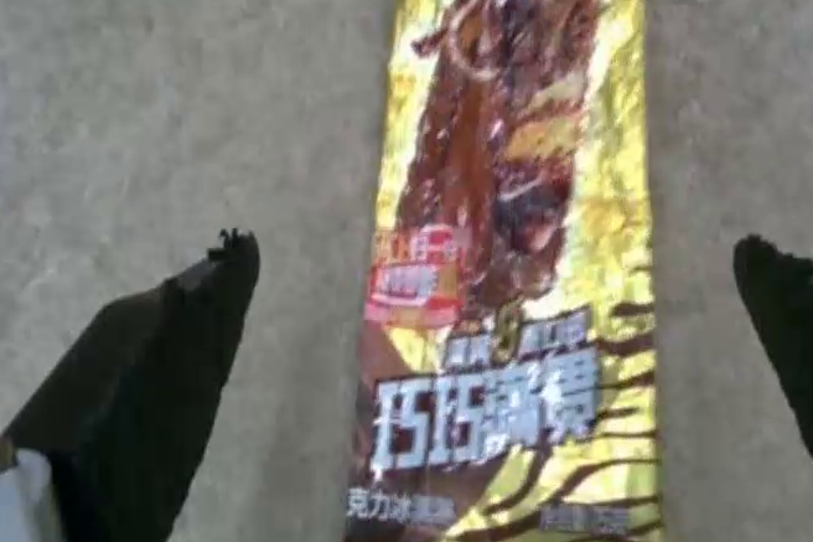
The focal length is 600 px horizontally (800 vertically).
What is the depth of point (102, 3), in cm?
18.2
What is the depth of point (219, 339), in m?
0.109
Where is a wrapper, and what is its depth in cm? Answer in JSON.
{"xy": [508, 520], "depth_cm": 14.4}
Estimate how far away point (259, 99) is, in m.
0.178
